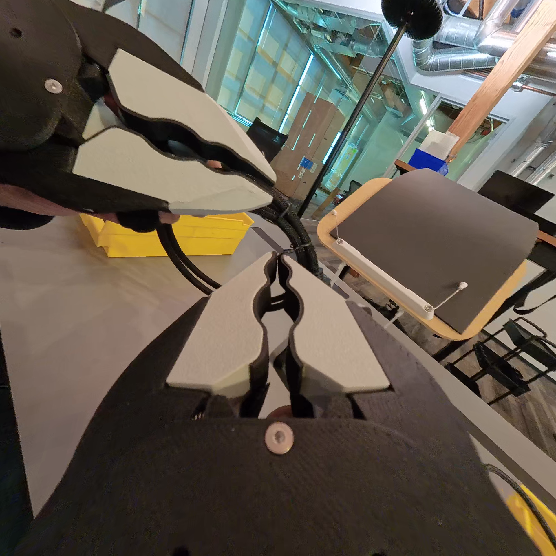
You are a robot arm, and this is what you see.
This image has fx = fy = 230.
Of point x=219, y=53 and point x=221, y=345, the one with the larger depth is point x=219, y=53.
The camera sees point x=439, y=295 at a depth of 404 mm.
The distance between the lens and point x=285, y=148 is 3991 mm.
